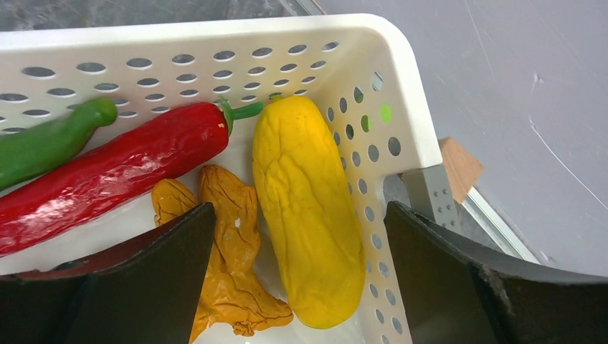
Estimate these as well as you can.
Is it true that the red chili at (107,179) is anywhere but the left half of the image?
[A] yes
[B] no

B

After mirroring the image left-to-right, is the red chili at (107,179) on the right or left side?
[A] right
[B] left

A

